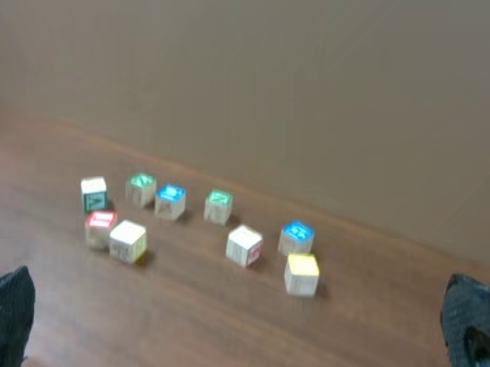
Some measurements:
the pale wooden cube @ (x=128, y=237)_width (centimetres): 3.8
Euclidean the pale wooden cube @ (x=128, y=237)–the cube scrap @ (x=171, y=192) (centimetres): 10.4
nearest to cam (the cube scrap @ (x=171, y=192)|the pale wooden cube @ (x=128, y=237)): pale wooden cube
